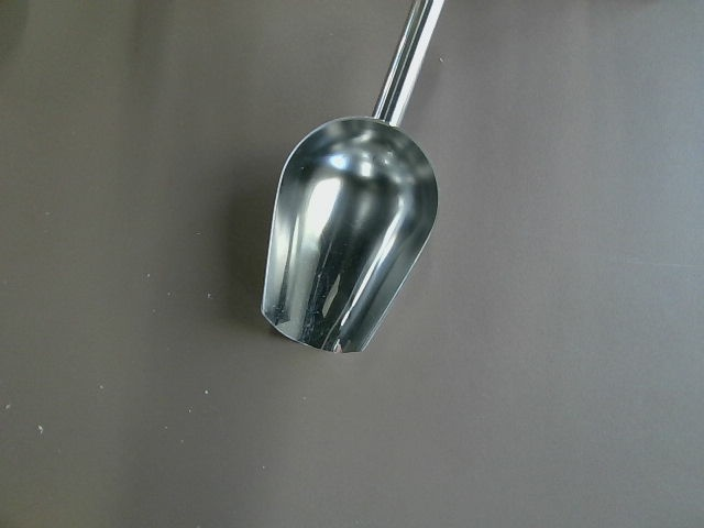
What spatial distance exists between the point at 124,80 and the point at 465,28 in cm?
23.8

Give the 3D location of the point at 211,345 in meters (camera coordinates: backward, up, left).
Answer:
(-0.338, -0.056, 0.094)

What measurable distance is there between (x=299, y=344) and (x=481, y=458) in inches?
5.44

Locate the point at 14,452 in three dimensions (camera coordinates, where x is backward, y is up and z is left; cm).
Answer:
(-33.5, -12.6, 22.4)

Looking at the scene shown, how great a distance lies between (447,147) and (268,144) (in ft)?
0.40

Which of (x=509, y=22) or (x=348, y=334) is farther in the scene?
(x=509, y=22)

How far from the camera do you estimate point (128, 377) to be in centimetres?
33.7

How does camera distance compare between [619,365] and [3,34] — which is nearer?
[619,365]

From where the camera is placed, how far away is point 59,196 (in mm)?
347

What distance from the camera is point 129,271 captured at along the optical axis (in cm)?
34.3

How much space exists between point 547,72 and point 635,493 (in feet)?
0.93

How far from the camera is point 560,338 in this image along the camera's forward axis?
0.33 m

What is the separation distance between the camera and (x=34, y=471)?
33.4 cm

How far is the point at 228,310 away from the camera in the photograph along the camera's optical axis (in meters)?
0.34

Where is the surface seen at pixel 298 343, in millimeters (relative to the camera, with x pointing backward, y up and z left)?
(-336, -54, 36)

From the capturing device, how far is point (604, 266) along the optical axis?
33.5cm

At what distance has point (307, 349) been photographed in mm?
336

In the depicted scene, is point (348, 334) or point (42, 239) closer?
point (348, 334)

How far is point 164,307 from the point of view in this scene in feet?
1.12

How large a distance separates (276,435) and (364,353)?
78 mm

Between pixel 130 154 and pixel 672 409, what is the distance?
0.40m
